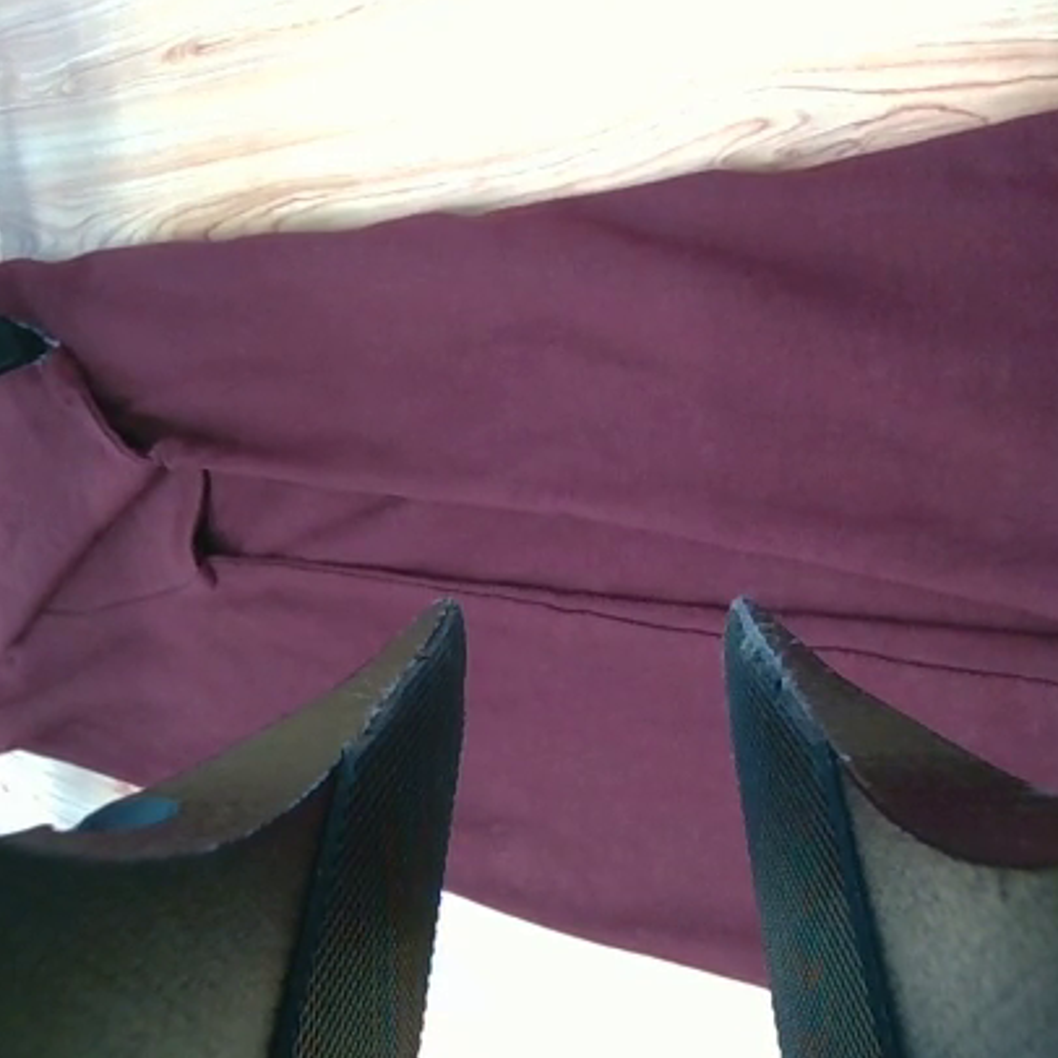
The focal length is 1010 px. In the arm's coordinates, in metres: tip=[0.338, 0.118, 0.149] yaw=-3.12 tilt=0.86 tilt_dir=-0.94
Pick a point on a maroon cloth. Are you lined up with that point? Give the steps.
Maroon cloth: at (955, 397)
Going straight down, the gripper lands at: (882, 483)
Gap right in the picture ≈ 0.017 m
Gap up in the picture ≈ 0.024 m
Picture right, in the arm's axes = (cos(yaw), sin(yaw)) = (cos(-3.12), sin(-3.12)) = (-1.000, -0.022)
Picture up, in the arm's axes = (-sin(yaw), cos(yaw)) = (0.022, -1.000)
Move = gap right × picture right + gap up × picture up = 0.017 × (-1.000, -0.022) + 0.024 × (0.022, -1.000) = (-0.016, -0.024) m
Target = tip + move = (0.338, 0.118) + (-0.016, -0.024) = (0.322, 0.094) m
Length of the move = √((-0.016)² + (-0.024)²) = 0.029 m
Lined up (within 0.02 m)? 0.029 ≥ 0.02, so no
